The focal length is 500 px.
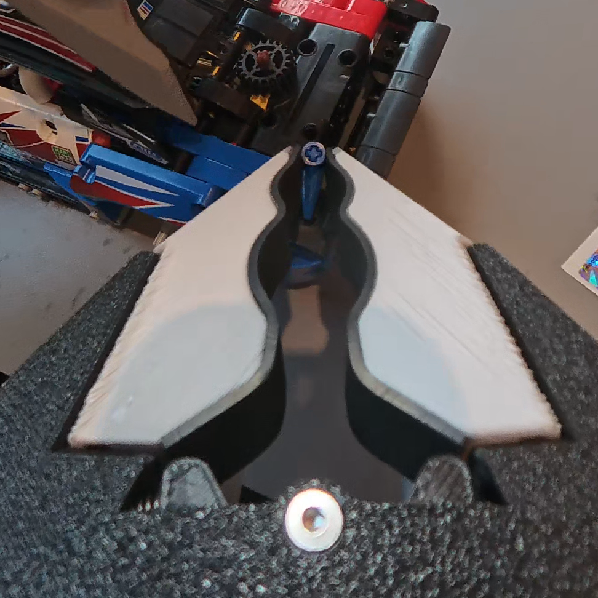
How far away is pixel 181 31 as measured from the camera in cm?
15.9

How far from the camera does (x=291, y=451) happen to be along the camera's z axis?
19.3cm

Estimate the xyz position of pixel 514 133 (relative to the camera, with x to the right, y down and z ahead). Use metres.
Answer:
(0.093, -0.073, 0.199)

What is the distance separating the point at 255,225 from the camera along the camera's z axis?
10.1 cm

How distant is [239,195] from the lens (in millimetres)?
110

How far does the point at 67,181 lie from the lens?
0.192m

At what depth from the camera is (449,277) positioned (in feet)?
0.292

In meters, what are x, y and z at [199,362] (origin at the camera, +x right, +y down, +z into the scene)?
(-0.014, 0.008, 0.077)

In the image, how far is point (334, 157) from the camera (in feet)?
0.402

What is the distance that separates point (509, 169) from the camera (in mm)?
196

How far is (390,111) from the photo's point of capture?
156 millimetres

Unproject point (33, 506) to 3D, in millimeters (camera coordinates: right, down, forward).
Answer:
(-30, 22, 64)
